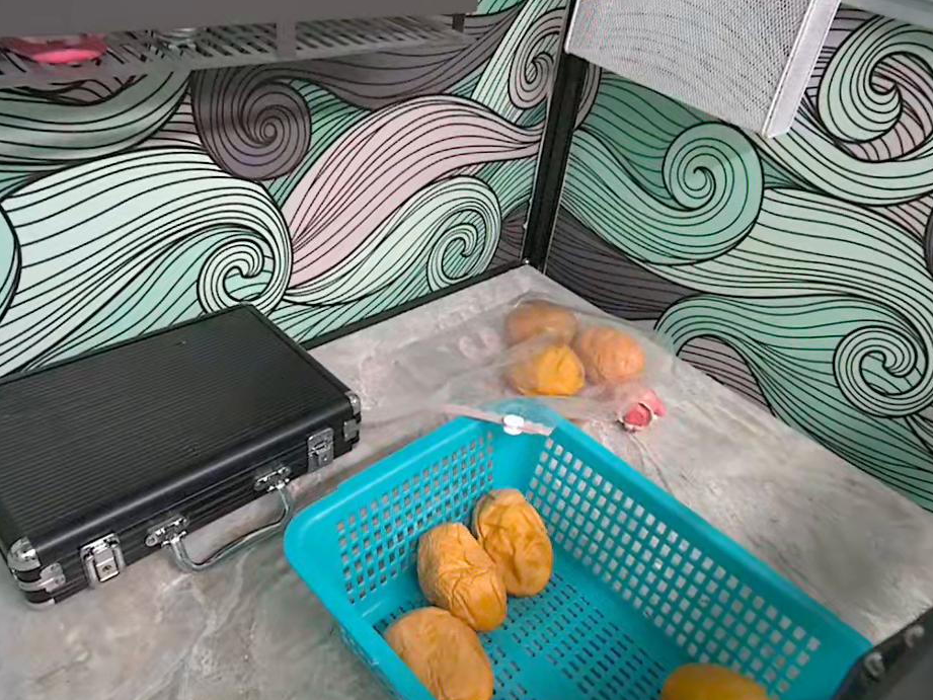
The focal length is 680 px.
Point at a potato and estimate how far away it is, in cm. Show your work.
Location: (465, 576)
Opposite edges: (426, 533), (495, 628)
Span in the image = √((495 − 426)² + (628 − 533)²) = 117 px
Real span ≈ 8.7 cm
Distance from the camera = focal length × real span / span in the image = 680 × 8.7 / 117 = 50.6 cm
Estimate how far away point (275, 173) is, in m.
0.699
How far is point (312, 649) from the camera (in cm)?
51.8
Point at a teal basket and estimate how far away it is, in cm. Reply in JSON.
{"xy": [691, 565], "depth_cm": 52.6}
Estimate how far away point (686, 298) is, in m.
0.911
